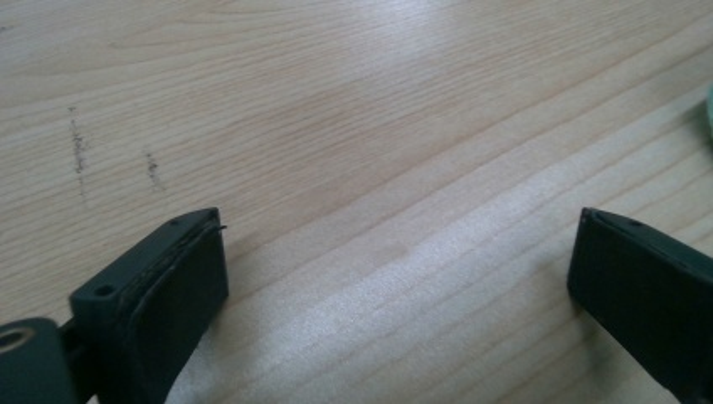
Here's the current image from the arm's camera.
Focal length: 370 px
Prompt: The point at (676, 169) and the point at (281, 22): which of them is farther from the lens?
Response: The point at (281, 22) sits farther back.

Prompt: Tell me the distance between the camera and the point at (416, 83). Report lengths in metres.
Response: Its depth is about 0.129m.

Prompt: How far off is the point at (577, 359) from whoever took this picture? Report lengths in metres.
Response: Looks like 0.088m.

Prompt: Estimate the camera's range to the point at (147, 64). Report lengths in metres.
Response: Close to 0.136m.

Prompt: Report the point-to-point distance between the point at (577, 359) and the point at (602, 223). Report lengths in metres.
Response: Close to 0.036m.

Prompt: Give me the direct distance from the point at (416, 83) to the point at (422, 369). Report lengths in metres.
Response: Close to 0.092m.

